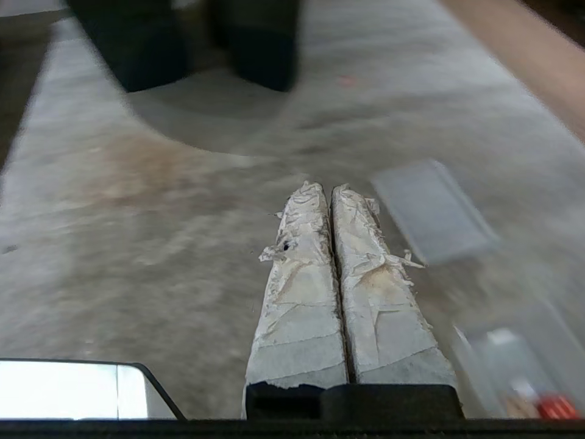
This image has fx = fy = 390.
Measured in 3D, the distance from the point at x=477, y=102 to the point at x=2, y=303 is 1.32 metres.
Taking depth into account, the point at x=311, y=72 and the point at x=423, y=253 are 0.75 metres apart.
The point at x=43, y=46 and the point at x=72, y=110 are 0.49 metres apart.
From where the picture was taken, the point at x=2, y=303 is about 0.82 metres away.
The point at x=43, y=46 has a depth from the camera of 1.49 metres.
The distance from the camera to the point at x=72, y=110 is 1.23 metres.
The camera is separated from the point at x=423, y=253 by 0.84 metres.
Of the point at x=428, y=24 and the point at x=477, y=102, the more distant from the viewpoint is the point at x=428, y=24.
